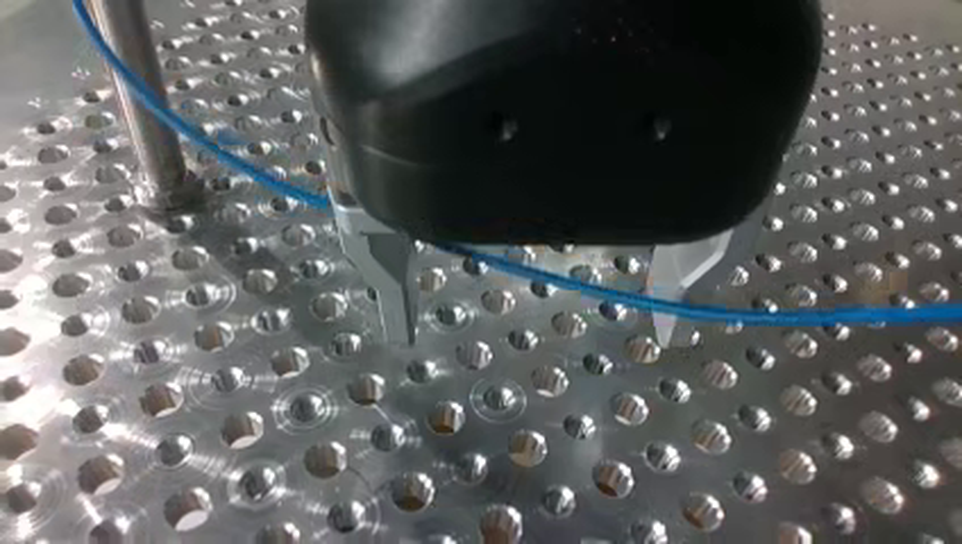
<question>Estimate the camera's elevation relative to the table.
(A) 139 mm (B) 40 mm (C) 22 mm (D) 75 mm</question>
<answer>(A) 139 mm</answer>
